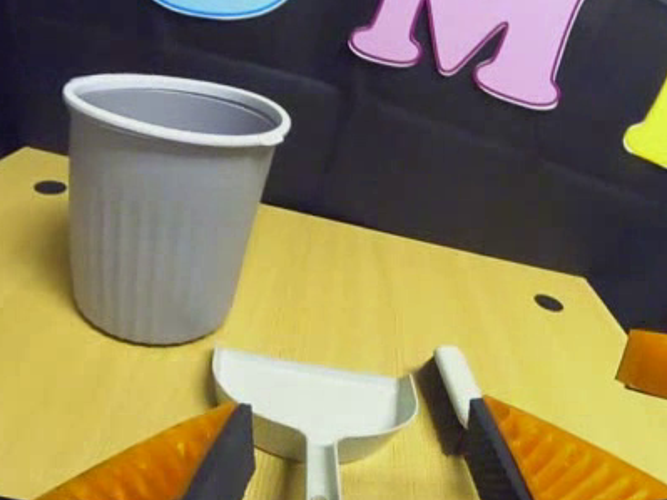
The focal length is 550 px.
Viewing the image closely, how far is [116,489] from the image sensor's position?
9.3 centimetres

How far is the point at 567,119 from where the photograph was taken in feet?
1.683

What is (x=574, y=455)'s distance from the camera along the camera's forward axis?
0.335 ft

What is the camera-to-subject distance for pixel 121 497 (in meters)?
0.090
